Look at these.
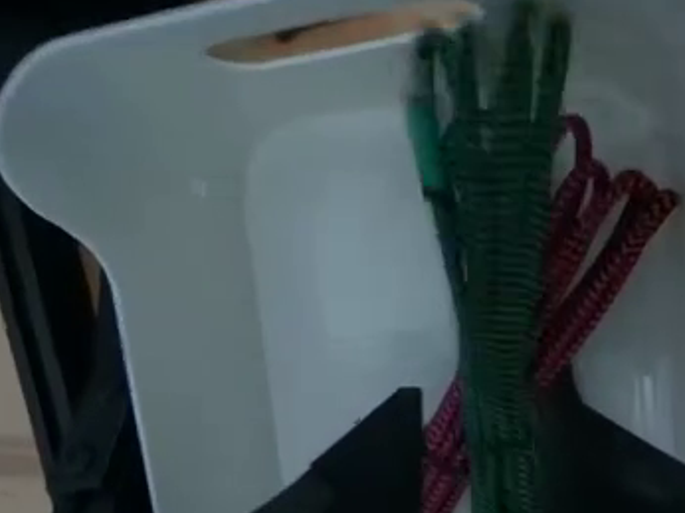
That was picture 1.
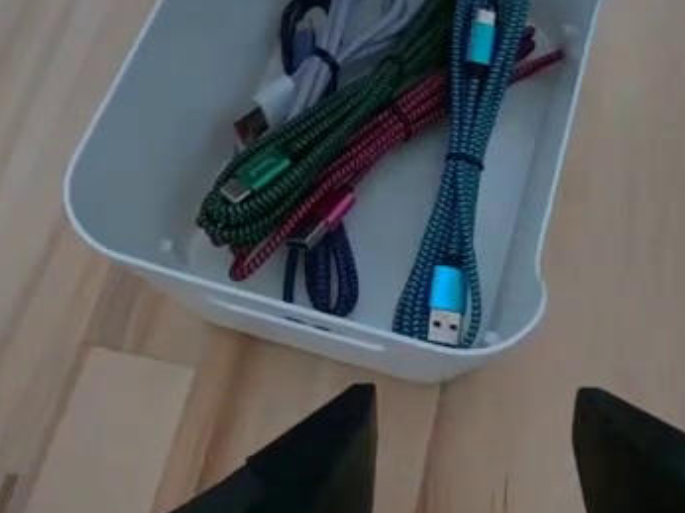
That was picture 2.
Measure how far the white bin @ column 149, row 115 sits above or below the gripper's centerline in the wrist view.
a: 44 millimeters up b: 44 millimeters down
a
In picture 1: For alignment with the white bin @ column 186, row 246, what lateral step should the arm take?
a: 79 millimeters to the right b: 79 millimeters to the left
b
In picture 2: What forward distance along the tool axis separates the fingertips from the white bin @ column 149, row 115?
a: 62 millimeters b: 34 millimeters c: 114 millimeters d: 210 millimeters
c
